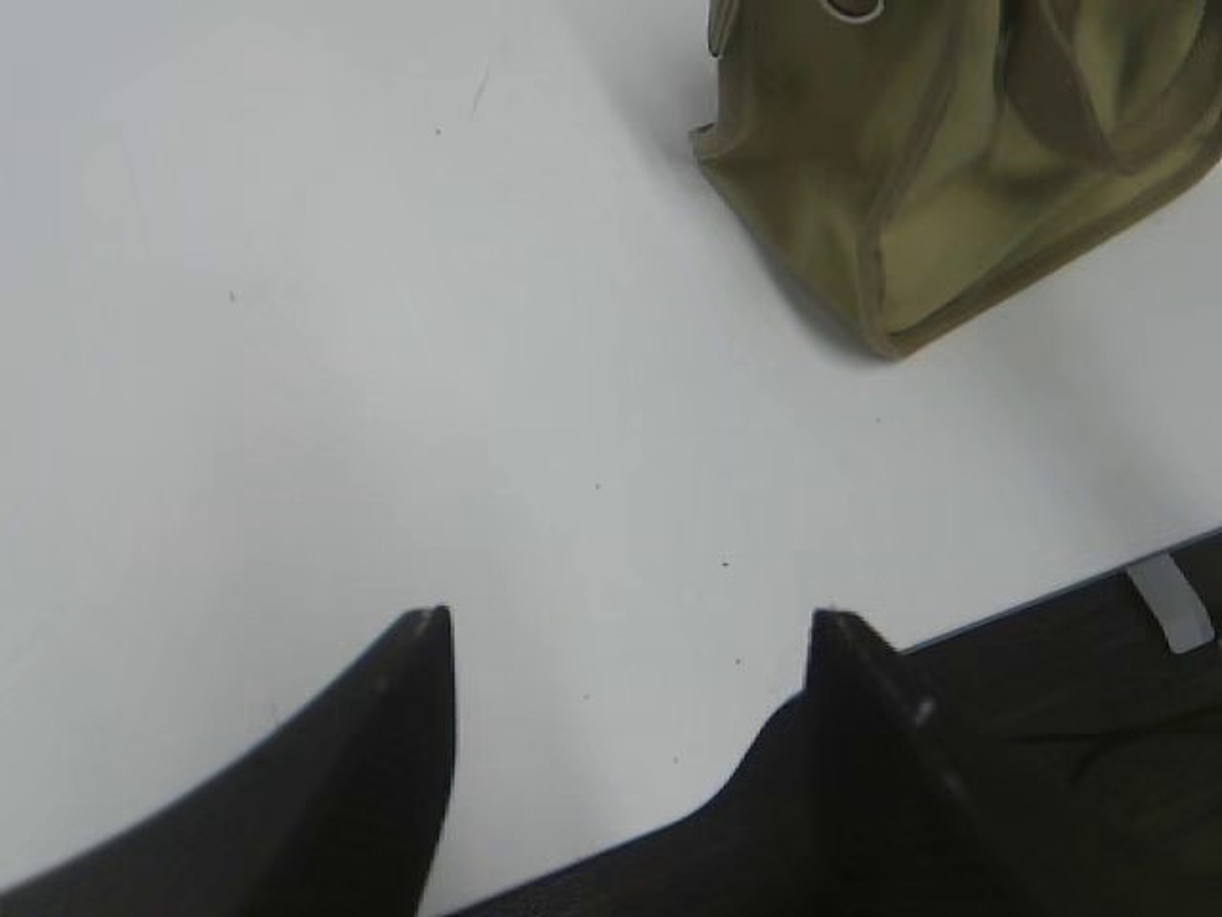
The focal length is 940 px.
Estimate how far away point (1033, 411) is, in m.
0.402
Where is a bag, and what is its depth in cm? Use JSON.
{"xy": [915, 172], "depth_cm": 34.6}
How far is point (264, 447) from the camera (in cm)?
37.5
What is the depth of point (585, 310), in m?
0.415
